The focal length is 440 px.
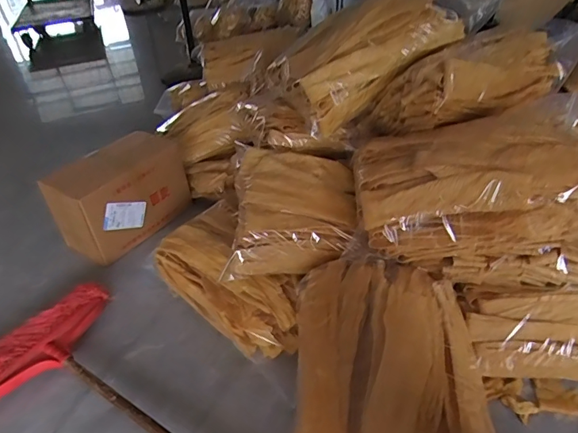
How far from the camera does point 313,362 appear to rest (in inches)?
29.81

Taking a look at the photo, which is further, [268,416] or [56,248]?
[56,248]

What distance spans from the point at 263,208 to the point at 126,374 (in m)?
0.440

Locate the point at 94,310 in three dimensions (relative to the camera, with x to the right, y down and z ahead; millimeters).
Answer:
(-453, 221, 1018)

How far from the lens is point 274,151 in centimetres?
101.8

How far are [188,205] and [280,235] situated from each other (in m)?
0.583

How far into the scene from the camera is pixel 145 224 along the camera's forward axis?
1.250 meters

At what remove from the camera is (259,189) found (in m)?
0.932

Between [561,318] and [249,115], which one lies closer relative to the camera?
[561,318]

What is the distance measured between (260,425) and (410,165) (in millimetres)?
548

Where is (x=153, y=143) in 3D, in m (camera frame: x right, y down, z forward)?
(-0.386, -0.207, 1.246)

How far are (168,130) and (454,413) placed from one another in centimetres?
120.1

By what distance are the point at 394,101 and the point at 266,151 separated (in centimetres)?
30.9

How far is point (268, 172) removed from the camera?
96.8cm

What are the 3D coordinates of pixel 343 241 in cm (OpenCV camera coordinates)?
(11.2, 5.1, 89.6)

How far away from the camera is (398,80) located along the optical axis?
961mm

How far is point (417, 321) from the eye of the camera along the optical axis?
749mm

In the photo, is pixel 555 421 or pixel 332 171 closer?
pixel 555 421

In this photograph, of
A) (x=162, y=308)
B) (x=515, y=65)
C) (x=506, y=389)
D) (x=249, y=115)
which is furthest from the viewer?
(x=249, y=115)

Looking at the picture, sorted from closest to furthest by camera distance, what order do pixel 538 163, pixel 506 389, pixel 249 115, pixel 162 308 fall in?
pixel 538 163, pixel 506 389, pixel 162 308, pixel 249 115

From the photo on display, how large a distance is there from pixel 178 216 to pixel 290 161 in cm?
52.9

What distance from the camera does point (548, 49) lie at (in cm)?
95.6

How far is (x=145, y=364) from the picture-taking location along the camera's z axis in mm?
900
